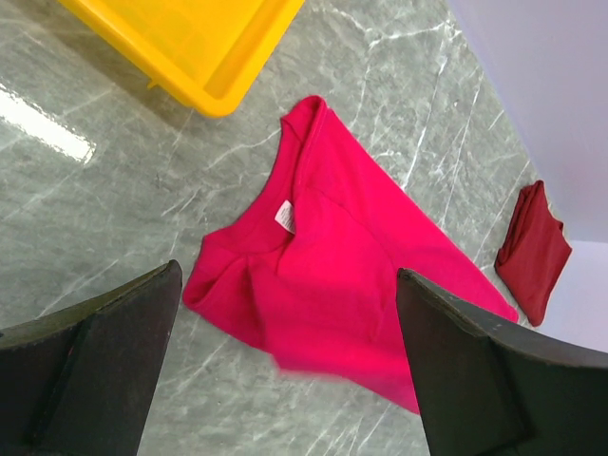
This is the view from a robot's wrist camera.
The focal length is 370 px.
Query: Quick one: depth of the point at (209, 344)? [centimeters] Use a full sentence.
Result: In this image, the depth of the point at (209, 344) is roughly 35.1 cm.
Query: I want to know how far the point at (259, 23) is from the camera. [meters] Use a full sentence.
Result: Along the camera's viewing axis, the point at (259, 23) is 0.312 m out.
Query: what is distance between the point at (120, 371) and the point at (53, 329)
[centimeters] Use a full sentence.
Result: Going straight from the point at (120, 371) to the point at (53, 329) covers 2.6 cm.
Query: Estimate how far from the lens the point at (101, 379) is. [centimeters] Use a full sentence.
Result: The depth of the point at (101, 379) is 9.2 cm.
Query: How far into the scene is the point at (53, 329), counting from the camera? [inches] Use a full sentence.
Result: From where the picture was taken, the point at (53, 329) is about 3.2 in away.
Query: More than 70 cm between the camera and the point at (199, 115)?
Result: no
